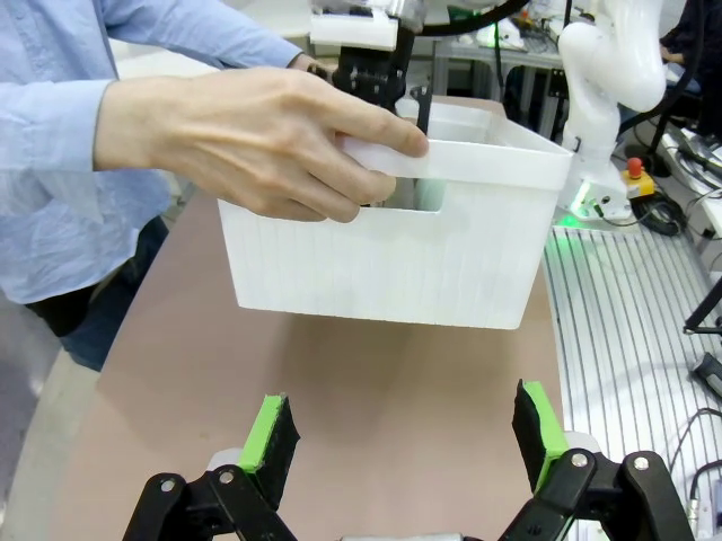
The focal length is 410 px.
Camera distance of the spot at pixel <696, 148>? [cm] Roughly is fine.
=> I'd say 83 cm.
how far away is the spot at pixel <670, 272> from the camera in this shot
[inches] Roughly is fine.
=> Its depth is about 28 in.
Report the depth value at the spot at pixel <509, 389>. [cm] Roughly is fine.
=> It's roughly 45 cm from the lens.
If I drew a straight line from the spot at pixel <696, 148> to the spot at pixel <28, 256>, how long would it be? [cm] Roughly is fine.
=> Close to 149 cm.
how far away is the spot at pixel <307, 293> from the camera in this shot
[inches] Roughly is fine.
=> 13 in, roughly.
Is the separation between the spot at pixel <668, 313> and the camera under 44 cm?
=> No.
